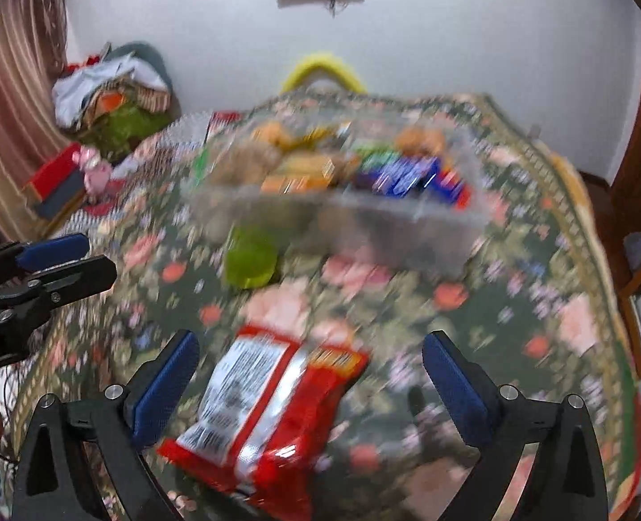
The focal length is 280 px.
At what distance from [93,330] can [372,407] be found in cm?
27.9

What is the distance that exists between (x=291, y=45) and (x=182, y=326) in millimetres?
1414

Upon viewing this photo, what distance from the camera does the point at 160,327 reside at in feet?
0.693

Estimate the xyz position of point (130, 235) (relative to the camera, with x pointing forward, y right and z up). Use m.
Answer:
(0.323, -0.267, 0.036)

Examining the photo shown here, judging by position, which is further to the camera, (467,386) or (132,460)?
(467,386)

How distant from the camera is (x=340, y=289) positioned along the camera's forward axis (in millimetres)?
211

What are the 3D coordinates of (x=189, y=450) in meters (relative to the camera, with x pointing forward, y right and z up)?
(0.108, -0.068, -0.101)

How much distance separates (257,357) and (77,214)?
94.3cm

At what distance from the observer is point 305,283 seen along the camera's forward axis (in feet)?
0.720

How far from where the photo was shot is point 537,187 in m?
0.258

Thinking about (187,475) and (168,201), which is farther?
(168,201)

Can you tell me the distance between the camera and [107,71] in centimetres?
89.5

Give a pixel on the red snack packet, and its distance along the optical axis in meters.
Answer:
[268,414], 0.125 meters

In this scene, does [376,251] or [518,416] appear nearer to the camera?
[518,416]

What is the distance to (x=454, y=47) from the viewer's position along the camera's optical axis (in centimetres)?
92.8

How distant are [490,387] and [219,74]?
166.5 cm

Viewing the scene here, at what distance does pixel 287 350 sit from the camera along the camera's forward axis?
0.527 ft

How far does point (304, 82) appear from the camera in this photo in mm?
1212
